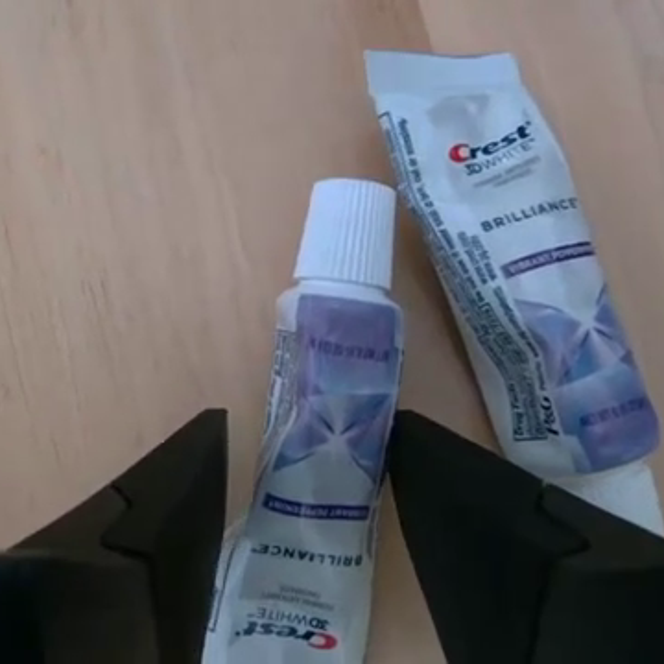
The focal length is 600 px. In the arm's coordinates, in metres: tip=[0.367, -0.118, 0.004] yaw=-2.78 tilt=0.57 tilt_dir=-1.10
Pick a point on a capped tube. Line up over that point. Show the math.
Capped tube: pixel (338, 408)
Going straight down, the gripper lands at: (312, 441)
Error right in the picture: about 0.004 m
Error up in the picture: about 0.005 m
Picture right, in the arm's axes = (cos(yaw), sin(yaw)) = (cos(-2.78), sin(-2.78)) = (-0.935, -0.354)
Picture up, in the arm's axes = (-sin(yaw), cos(yaw)) = (0.354, -0.935)
Move = error right * picture right + error up * picture up = 0.004 * (-0.935, -0.354) + 0.005 * (0.354, -0.935) = (-0.002, -0.006) m
Target = tip + move = (0.367, -0.118) + (-0.002, -0.006) = (0.365, -0.124) m
Length of the move = sqrt((-0.002)^2 + (-0.006)^2) = 0.006 m
Lined up already (within 0.02 m)? 0.006 < 0.02, so yes
